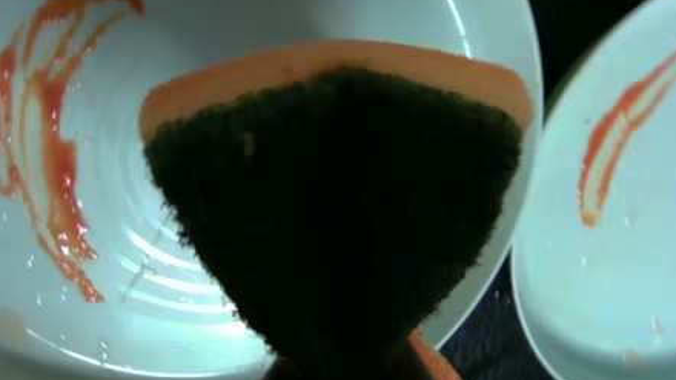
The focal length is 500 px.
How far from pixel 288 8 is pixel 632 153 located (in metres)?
0.14

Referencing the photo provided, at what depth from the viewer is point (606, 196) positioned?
19.3 centimetres

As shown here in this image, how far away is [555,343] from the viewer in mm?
208

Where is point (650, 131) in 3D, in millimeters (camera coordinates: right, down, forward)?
(120, -22, 187)

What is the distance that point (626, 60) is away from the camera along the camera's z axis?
0.550 feet

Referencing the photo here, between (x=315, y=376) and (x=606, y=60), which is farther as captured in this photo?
(x=606, y=60)

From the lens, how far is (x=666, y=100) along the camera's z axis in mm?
183

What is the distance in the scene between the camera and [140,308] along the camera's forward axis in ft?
0.50

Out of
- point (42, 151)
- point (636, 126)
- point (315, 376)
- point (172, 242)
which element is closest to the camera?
point (315, 376)

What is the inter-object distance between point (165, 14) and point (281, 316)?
0.09 m

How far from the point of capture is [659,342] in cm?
23.0

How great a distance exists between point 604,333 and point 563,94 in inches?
4.71

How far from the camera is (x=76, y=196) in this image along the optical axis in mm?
136

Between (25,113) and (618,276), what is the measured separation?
22.2 centimetres

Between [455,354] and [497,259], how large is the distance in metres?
0.06

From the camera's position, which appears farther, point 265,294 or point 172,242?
point 172,242

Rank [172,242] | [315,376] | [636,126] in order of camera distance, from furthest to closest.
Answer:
[636,126] > [172,242] > [315,376]

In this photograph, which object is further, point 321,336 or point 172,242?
point 172,242

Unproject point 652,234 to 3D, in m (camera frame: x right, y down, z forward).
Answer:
(0.132, 0.019, 0.207)

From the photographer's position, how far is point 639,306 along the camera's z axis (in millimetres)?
220

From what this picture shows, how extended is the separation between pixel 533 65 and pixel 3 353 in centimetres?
17.2

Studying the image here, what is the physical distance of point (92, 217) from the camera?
14.0cm

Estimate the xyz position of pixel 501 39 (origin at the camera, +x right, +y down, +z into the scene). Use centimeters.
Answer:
(4.9, -4.5, 14.5)
